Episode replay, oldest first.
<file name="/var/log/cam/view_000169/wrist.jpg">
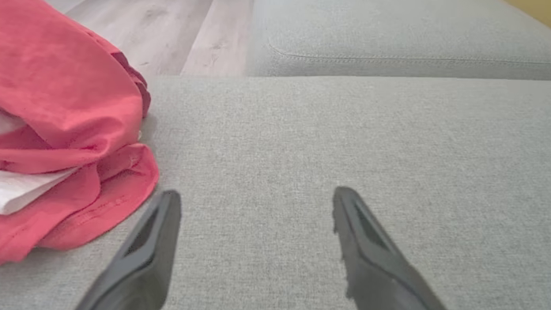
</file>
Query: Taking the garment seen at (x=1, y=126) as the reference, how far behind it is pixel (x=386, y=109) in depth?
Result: ~0.145 metres
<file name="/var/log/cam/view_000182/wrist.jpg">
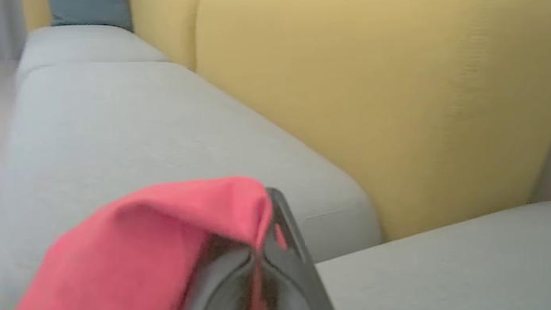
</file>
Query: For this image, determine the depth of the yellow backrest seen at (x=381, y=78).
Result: ~0.654 metres
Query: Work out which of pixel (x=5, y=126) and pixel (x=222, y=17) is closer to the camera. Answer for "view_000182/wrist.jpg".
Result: pixel (x=222, y=17)
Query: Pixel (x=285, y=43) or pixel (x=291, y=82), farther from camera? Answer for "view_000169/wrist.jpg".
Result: pixel (x=285, y=43)
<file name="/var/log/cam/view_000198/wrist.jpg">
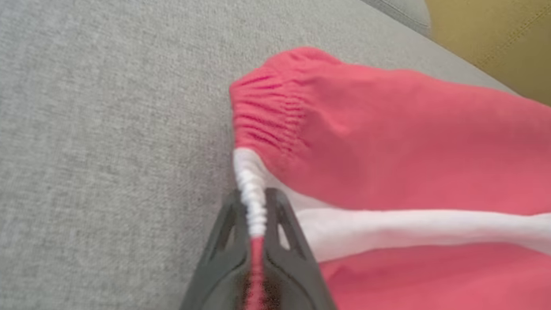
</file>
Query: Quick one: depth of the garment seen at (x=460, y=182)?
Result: ~0.159 metres
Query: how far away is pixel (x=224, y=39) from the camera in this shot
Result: ~0.175 metres
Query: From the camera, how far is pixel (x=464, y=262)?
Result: ~0.133 metres
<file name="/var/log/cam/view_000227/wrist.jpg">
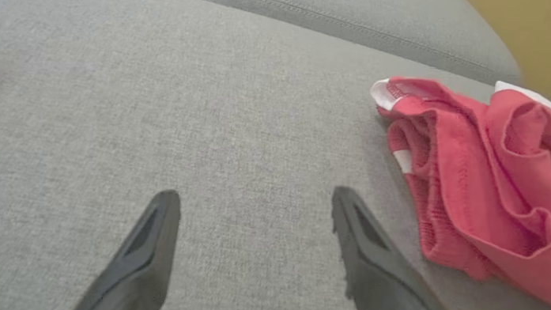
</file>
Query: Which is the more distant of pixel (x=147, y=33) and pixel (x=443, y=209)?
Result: pixel (x=147, y=33)
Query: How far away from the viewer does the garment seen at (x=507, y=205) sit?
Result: ~0.163 metres
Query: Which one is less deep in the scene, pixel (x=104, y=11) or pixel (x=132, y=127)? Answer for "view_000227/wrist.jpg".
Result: pixel (x=132, y=127)
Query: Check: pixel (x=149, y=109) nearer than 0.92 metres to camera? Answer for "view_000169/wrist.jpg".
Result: yep
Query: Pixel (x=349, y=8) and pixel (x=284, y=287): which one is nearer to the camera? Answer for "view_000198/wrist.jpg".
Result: pixel (x=284, y=287)
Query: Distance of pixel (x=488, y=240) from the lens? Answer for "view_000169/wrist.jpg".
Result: ~0.234 metres
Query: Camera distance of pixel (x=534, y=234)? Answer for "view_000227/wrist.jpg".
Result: ~0.162 metres
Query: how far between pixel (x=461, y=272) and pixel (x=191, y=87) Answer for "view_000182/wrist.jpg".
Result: ~0.842 metres
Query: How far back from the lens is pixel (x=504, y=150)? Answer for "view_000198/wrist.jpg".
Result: ~0.175 metres
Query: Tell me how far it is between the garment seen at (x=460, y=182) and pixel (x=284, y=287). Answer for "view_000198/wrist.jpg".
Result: ~0.113 metres
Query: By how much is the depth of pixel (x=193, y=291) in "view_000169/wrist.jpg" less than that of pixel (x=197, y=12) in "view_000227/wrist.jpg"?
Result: 0.126 metres
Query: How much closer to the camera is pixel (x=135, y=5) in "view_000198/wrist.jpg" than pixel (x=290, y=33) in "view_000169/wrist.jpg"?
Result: 0.500 metres
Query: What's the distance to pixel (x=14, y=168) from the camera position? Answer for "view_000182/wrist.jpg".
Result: ~0.600 metres
